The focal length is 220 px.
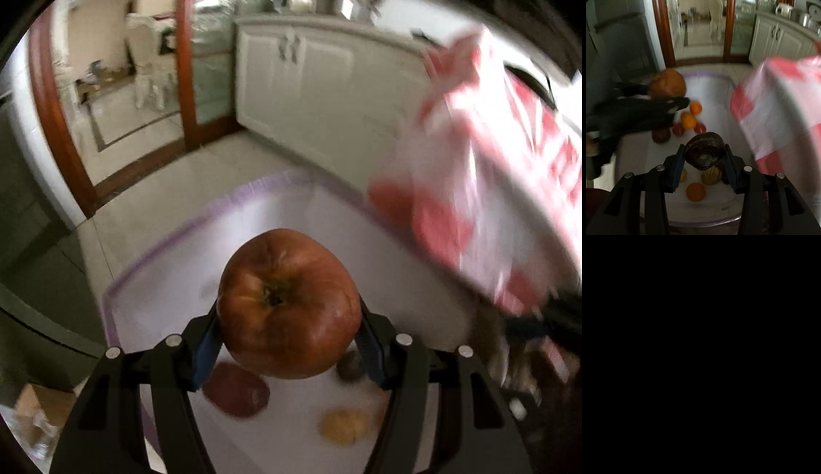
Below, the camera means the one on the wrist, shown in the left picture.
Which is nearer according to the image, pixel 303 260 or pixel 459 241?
pixel 303 260

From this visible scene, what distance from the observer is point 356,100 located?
71.1 centimetres

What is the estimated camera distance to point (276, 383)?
210 millimetres

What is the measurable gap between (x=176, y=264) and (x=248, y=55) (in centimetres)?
120.3

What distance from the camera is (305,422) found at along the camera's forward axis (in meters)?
0.184

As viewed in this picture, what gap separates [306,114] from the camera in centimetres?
92.2

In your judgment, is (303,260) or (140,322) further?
(140,322)

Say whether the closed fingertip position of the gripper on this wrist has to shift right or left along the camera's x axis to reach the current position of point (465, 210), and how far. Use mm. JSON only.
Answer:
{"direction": "right", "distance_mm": 120}

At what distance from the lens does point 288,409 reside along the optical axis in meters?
0.192

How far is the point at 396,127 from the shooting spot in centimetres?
67.5

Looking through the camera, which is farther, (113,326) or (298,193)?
(298,193)

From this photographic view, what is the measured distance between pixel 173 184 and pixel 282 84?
75.4cm

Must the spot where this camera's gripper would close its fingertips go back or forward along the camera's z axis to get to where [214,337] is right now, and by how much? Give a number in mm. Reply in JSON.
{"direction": "back", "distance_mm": 47}

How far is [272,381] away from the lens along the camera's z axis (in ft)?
0.691

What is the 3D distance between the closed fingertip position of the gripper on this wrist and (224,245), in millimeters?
122

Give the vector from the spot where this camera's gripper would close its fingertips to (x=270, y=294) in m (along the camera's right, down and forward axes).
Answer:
(-0.007, -0.015, -0.054)

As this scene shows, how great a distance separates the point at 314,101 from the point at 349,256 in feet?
2.778

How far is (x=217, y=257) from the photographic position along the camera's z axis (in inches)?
9.02

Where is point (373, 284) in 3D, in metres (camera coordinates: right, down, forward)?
(0.103, 0.056, 0.262)

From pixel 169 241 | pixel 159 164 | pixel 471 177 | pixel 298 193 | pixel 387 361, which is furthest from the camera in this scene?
pixel 159 164

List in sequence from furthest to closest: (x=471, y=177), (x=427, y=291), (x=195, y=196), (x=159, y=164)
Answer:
(x=159, y=164) > (x=195, y=196) > (x=427, y=291) > (x=471, y=177)

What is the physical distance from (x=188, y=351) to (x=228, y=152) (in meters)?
1.344

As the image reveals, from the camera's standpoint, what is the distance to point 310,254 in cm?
7.8

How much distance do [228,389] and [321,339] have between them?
15.3 cm

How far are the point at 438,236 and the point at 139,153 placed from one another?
5.419 ft

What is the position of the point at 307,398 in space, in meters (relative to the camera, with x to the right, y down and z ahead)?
(0.018, 0.175, 0.202)

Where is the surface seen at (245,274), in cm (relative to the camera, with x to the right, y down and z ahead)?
(-1.6, 1.3, 7.9)
